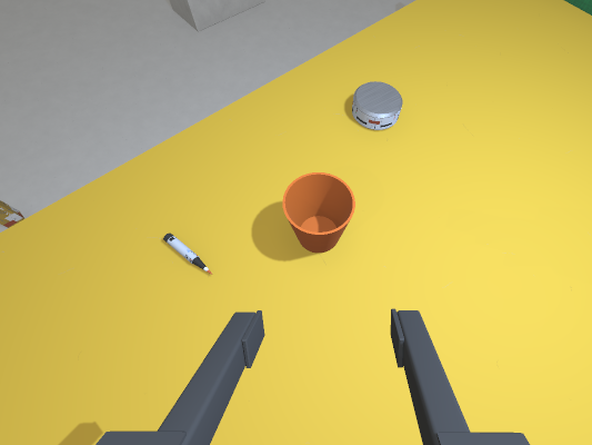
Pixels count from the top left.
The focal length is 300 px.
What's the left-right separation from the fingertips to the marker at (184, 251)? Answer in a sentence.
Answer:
The TCP must translate sideways to align with the marker at (184, 251), by 20.8 centimeters to the left.
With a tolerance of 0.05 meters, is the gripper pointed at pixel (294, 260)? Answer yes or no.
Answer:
No.
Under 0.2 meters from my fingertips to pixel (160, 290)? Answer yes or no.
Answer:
No.
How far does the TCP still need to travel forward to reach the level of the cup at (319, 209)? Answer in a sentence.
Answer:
The fingertips would come level with the cup at (319, 209) after a forward move of 32.2 centimeters.
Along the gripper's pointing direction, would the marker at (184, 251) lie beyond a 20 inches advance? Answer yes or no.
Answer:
No.
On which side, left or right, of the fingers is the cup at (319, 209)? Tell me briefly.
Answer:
The cup at (319, 209) is positioned to the gripper's left.
